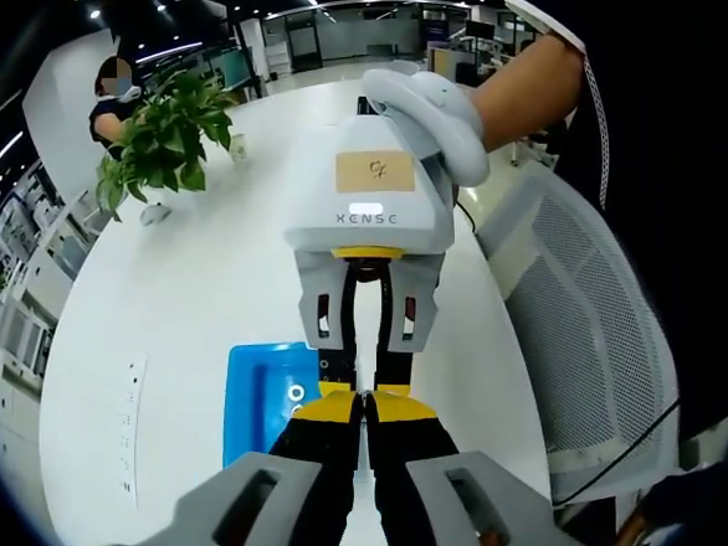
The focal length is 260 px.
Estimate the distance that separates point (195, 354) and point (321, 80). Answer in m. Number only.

5.04

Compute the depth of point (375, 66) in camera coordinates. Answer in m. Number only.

4.20

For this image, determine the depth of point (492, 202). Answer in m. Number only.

1.59

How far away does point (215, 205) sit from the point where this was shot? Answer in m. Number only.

0.54

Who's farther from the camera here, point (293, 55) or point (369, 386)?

point (293, 55)

